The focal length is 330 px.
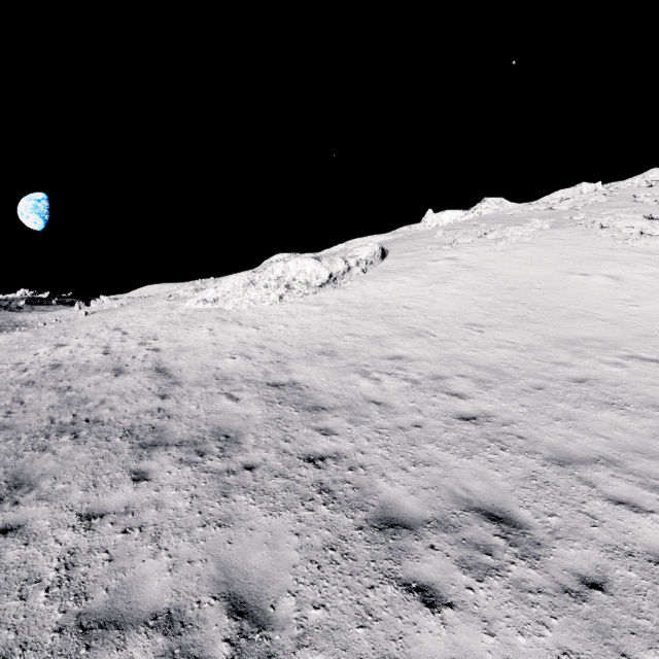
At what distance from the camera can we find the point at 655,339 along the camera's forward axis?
11.7m

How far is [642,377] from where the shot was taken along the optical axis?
9664mm

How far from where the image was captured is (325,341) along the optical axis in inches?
575

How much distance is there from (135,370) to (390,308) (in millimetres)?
12366

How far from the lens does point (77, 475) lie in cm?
701

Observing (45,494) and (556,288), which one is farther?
(556,288)

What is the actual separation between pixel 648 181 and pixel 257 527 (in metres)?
51.5

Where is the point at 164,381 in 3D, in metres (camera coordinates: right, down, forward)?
(-6.08, 1.91, 12.12)

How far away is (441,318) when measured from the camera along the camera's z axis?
1552 cm

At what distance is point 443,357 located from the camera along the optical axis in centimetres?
1195

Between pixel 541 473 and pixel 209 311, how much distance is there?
68.1 feet

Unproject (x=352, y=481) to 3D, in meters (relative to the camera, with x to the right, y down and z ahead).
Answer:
(0.46, 3.00, 6.50)

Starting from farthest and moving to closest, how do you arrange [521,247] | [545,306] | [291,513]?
[521,247]
[545,306]
[291,513]

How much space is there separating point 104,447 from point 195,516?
3.88 metres

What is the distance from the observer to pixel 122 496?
6324 mm

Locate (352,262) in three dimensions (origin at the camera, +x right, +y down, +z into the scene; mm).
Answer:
(1640, -4775, 23328)

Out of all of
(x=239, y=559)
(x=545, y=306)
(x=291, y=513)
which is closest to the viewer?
(x=239, y=559)

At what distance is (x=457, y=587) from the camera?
4.47 m

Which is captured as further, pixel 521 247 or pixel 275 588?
pixel 521 247

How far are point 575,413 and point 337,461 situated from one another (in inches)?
245

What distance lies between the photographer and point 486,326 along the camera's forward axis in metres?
14.1

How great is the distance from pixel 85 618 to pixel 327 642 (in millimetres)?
3145

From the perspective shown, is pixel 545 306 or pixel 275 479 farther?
pixel 545 306
